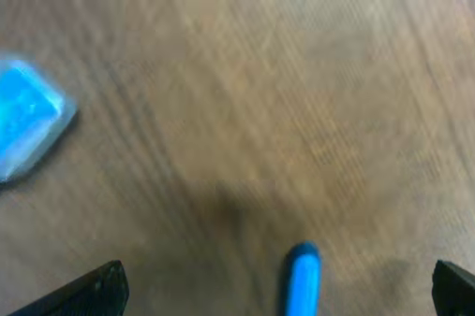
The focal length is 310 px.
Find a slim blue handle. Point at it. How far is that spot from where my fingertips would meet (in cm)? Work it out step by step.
Where the fingertips would meet: pixel (271, 278), depth: about 9.5 cm
Slim blue handle: pixel (305, 262), depth: about 10.9 cm
Ahead = object depth - fingertip depth = 10.9 - 9.5 = 1.4 cm
Right of the fingertips: about 1.2 cm
Down from the fingertips: about -0.1 cm
Distance = sqrt(ahead^2 + right^2 + down^2) = sqrt(1.4^2 + 1.2^2 + (-0.1)^2) = 1.8 cm
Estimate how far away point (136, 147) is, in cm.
10.6
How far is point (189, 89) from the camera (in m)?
0.10
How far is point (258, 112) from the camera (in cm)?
9.9
